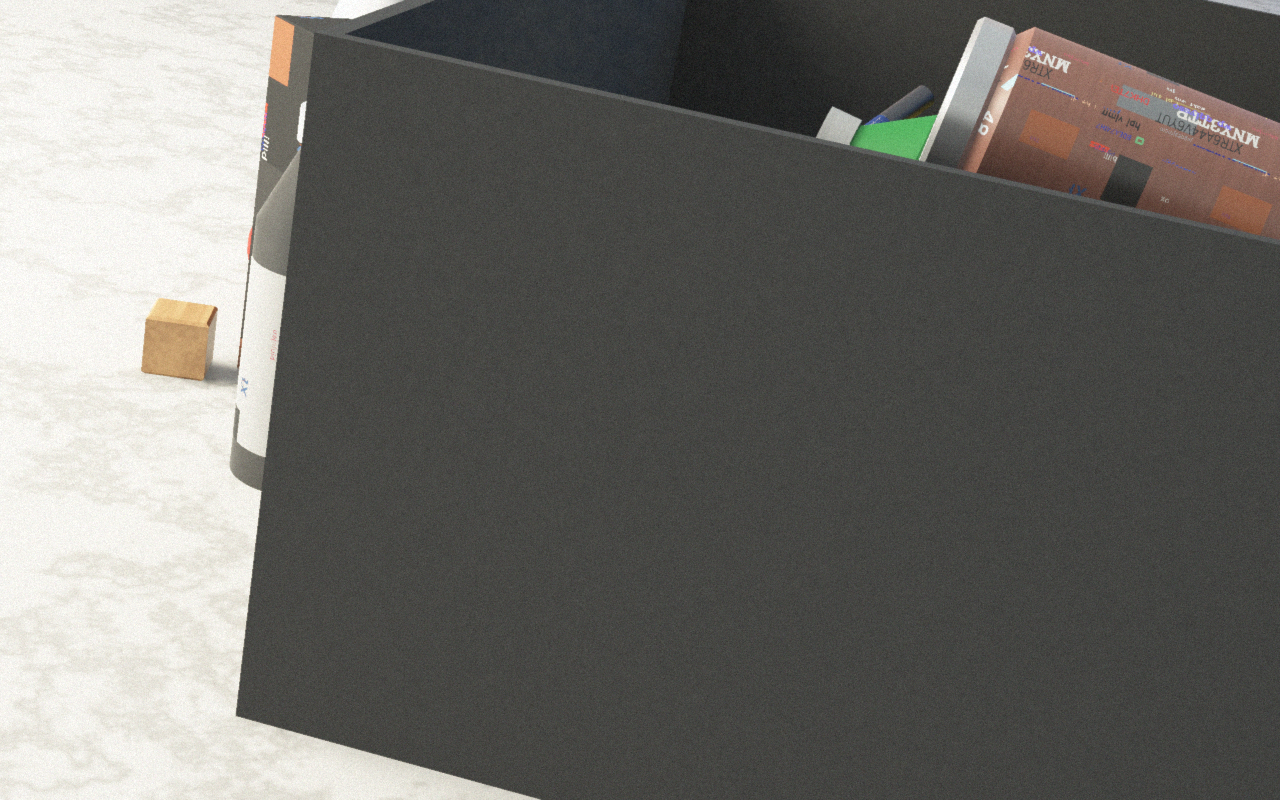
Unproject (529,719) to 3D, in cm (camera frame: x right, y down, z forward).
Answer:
(-3.4, 9.8, 57.7)

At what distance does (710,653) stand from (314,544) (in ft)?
0.410

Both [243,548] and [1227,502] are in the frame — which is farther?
[243,548]

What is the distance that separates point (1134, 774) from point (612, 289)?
205 millimetres

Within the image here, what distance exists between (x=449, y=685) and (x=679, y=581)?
83 millimetres

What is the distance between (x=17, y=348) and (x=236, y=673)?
0.964ft

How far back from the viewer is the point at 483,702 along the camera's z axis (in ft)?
1.898

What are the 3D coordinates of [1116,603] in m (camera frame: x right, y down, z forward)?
(0.133, 0.057, 0.526)

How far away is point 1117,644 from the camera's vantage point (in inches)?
20.87

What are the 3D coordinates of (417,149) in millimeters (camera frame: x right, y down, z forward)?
(-62, -70, 527)

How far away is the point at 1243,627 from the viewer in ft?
1.709

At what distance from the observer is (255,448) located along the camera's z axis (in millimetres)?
752

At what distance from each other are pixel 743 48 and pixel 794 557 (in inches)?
23.87

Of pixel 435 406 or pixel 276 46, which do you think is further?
pixel 276 46

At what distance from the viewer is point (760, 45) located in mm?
1092

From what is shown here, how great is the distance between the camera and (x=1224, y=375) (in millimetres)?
500

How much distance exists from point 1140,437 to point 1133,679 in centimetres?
7.3

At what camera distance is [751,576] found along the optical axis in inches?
21.52

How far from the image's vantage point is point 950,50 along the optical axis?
107.0 centimetres

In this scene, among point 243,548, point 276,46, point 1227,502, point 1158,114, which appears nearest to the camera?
point 1227,502

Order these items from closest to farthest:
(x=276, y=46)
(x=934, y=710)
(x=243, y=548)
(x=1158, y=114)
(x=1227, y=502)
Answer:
1. (x=1227, y=502)
2. (x=934, y=710)
3. (x=1158, y=114)
4. (x=243, y=548)
5. (x=276, y=46)

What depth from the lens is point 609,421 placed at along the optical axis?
0.541 m
